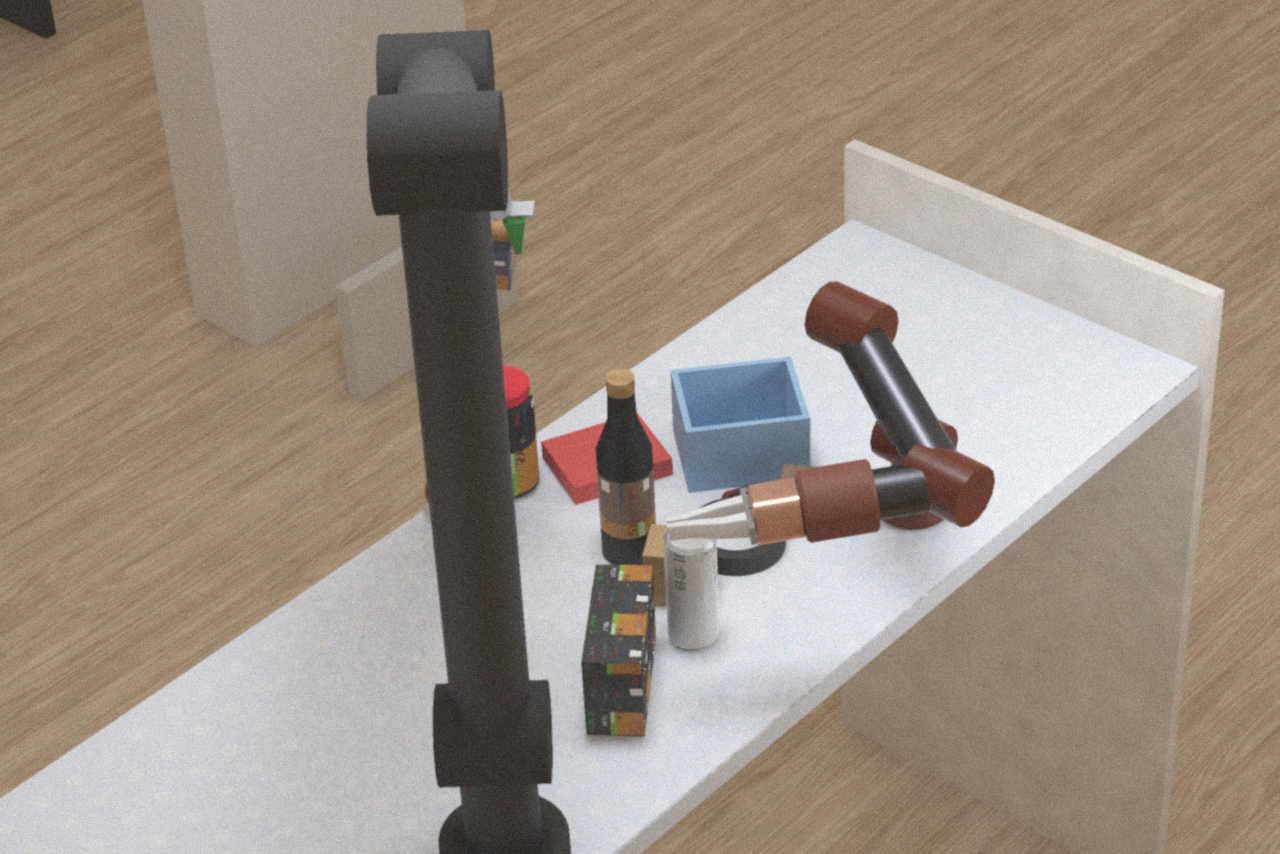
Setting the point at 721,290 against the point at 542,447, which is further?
the point at 721,290

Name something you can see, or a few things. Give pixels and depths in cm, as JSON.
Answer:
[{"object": "bottle", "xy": [624, 475], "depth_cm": 283.7}, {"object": "bin", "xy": [739, 422], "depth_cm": 297.1}]

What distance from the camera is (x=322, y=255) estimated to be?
4.838 m

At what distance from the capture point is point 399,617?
2863 millimetres

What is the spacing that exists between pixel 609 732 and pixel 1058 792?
3.909ft

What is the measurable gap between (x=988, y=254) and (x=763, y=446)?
19.26 inches

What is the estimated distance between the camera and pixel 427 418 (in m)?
2.251

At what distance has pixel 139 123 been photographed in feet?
17.867

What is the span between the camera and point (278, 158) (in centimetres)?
465.8

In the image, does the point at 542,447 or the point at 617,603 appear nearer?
the point at 617,603

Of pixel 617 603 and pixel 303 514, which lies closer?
pixel 617 603

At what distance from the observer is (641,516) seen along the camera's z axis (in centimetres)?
287.5

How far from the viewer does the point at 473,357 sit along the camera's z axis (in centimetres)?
220.5

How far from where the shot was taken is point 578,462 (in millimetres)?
3022

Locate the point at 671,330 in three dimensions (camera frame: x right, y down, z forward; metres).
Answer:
(0.056, -0.170, 4.793)

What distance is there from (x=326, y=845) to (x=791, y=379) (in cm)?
78.1

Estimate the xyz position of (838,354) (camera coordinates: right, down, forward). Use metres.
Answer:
(0.234, -0.086, 3.210)

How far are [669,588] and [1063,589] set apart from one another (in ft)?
2.968
